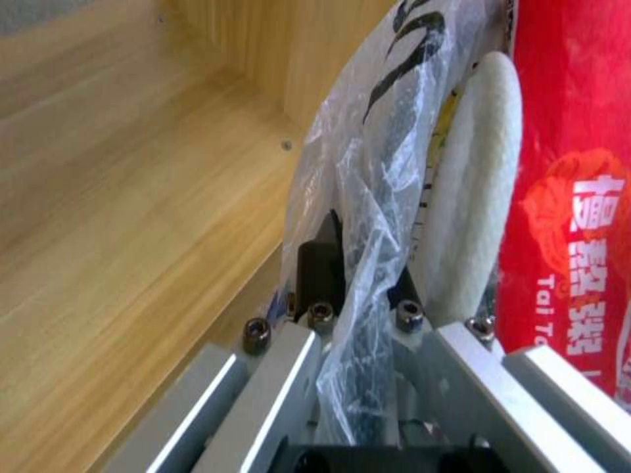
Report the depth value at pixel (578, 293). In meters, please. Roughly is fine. approx. 0.12 meters
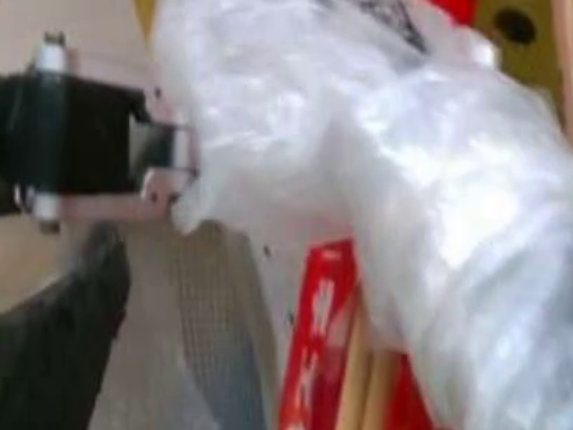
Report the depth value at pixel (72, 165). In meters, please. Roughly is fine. approx. 0.18 meters
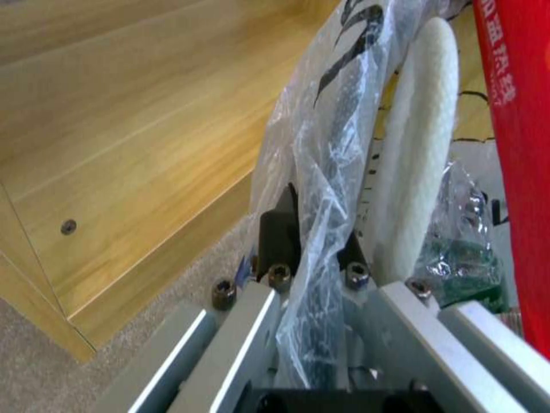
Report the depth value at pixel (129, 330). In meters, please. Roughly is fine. approx. 0.33 meters
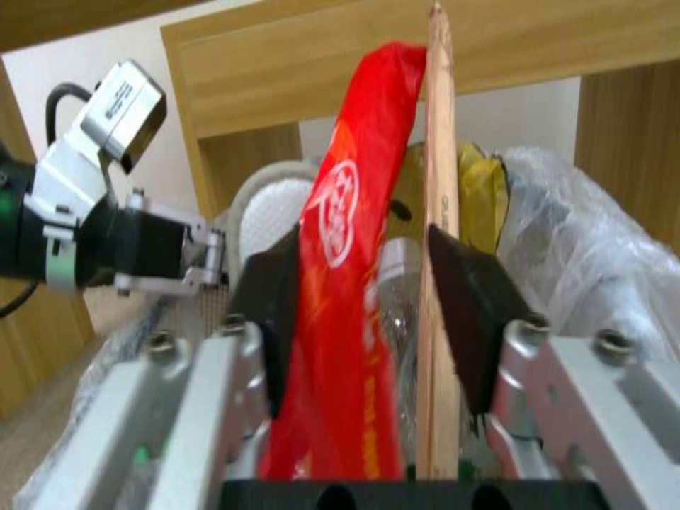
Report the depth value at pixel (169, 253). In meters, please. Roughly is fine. approx. 0.19 meters
